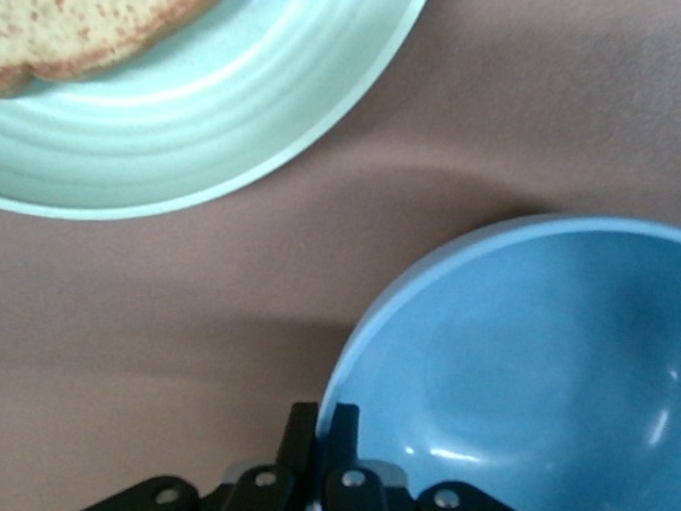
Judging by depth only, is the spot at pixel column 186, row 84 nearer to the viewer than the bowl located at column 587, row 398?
yes
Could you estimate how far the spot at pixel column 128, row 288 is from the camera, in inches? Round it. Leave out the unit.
8
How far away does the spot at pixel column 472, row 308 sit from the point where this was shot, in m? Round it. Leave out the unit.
0.19
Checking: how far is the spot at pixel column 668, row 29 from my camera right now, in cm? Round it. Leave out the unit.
16
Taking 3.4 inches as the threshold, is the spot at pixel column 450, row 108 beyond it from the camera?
yes
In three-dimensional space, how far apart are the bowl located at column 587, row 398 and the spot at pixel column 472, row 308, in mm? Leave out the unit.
55
